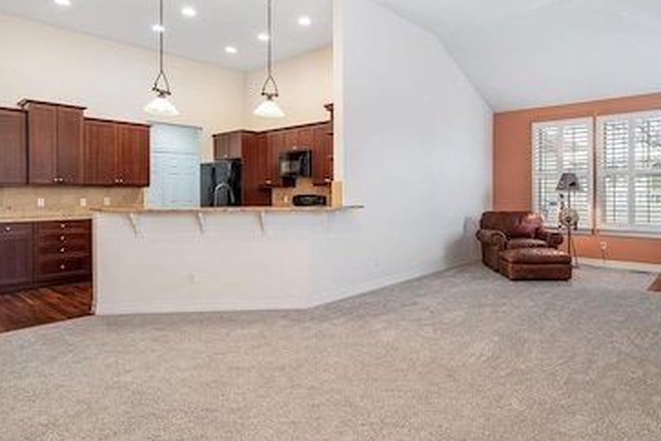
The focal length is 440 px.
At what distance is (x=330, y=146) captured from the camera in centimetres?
668

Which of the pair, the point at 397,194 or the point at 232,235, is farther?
the point at 397,194

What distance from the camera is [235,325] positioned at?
429cm

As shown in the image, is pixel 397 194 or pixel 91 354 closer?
pixel 91 354

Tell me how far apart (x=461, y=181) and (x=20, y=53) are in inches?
255

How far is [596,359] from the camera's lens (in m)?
3.00

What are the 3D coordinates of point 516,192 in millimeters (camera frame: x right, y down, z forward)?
(3462, -542, 7632)

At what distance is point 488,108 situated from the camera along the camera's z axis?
25.3ft

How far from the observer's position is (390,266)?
19.0 feet

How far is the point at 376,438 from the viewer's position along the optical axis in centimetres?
226

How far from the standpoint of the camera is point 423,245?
6.27 m

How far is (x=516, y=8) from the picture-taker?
519 cm

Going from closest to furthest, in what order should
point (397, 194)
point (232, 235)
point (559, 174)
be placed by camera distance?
point (232, 235)
point (397, 194)
point (559, 174)

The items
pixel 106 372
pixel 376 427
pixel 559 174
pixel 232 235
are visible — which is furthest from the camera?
pixel 559 174

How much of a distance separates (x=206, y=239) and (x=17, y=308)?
2188mm

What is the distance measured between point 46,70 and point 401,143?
5021 mm

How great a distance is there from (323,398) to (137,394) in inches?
43.9

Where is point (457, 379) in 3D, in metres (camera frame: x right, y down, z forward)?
(0.85, 1.00, 2.84)

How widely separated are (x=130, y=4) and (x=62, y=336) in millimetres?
3902

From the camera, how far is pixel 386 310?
15.0 feet

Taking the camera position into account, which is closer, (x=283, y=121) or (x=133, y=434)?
(x=133, y=434)

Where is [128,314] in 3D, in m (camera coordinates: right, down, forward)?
(-1.91, 0.88, 4.82)

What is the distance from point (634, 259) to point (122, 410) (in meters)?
6.86
